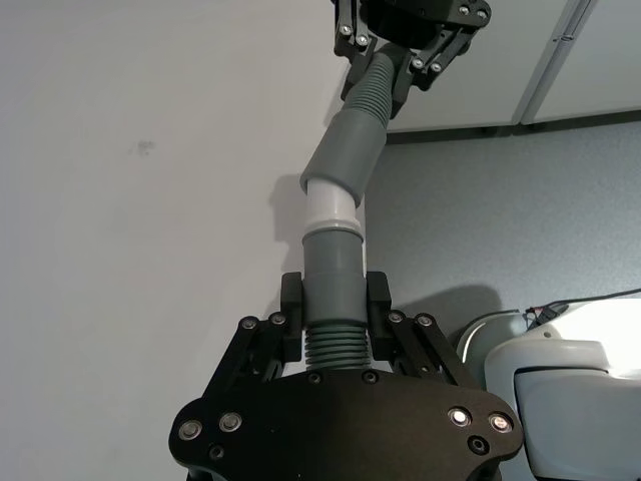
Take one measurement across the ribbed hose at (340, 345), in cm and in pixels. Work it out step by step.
Real size ~ 2.5 cm
Endpoints: (305, 347), (367, 345)
Size in pixels = sqrt((367 - 305)**2 + (347 - 345)**2) = 62 px
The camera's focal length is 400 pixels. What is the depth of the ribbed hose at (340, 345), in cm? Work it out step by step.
Depth = focal length * real size / size in pixels = 400 * 2.5 / 62 = 16.1 cm
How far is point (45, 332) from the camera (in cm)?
26.0
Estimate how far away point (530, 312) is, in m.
0.86
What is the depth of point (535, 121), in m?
1.22
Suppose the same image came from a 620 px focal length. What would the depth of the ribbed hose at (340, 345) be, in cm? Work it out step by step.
Depth = focal length * real size / size in pixels = 620 * 2.5 / 62 = 25.0 cm
